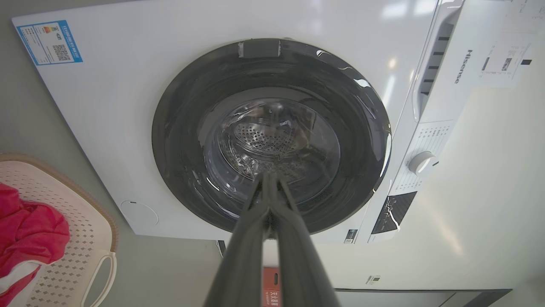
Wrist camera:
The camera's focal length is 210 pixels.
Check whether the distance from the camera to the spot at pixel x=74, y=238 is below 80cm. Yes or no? Yes
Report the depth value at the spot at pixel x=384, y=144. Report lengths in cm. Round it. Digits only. 37
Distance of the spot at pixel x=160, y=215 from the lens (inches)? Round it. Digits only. 22
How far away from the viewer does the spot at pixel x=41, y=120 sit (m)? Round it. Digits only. 0.38
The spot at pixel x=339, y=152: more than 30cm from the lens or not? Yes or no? Yes
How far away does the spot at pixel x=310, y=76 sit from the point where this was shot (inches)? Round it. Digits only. 12
